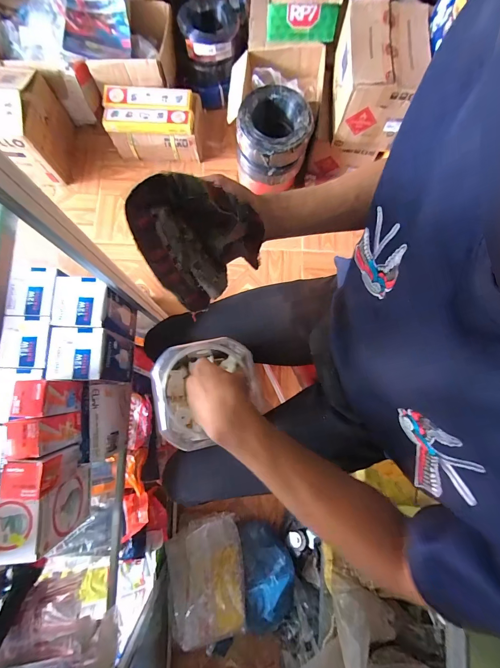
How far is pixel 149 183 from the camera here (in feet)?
1.085

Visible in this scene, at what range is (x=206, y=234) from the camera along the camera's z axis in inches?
15.05

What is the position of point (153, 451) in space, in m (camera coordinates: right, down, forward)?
(-0.283, 0.344, 0.906)

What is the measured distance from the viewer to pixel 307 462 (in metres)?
0.335

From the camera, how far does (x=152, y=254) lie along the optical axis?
34.3cm

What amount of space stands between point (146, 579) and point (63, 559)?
0.217m

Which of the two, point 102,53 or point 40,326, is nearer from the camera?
point 40,326

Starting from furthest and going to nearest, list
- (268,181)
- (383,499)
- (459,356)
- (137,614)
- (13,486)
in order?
(268,181)
(137,614)
(13,486)
(383,499)
(459,356)

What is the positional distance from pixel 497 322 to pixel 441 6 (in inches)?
43.72

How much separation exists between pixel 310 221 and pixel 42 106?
3.812 feet

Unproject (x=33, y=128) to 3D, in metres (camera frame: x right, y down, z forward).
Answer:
(-0.719, -0.681, 1.027)

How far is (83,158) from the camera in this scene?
1.190 m

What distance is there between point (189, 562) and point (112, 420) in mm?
600

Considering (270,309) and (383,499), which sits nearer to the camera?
(383,499)

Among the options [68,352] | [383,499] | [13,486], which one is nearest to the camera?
[383,499]

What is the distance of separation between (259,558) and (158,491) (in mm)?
364

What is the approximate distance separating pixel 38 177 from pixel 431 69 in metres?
1.350

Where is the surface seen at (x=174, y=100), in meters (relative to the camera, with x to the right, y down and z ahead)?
(-0.270, -0.836, 1.109)

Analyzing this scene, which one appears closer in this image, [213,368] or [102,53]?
[213,368]

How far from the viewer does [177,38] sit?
3.653 ft

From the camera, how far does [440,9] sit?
2.716ft

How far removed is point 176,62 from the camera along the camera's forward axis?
1088 mm

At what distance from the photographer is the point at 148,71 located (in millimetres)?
1084
